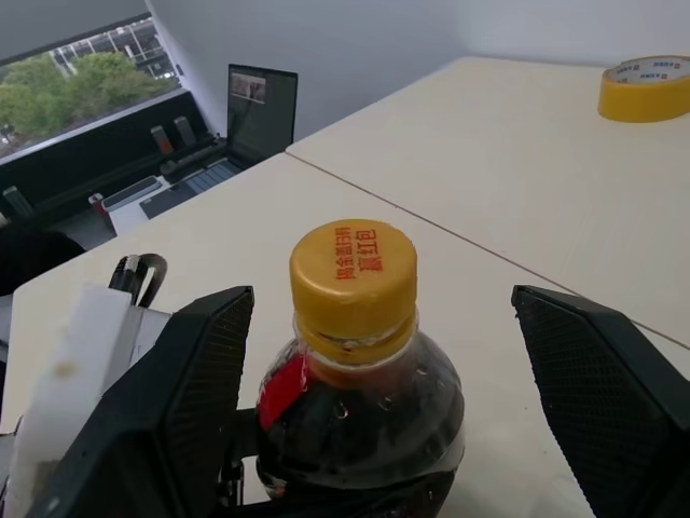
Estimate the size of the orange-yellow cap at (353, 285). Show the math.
Actual size ≈ 3.3 cm
Edge pixels: (353, 219), (353, 364)
Size in the image = 364 - 219 = 145 px
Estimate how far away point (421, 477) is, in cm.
11.2
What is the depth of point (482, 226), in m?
0.373
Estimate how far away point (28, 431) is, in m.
0.092
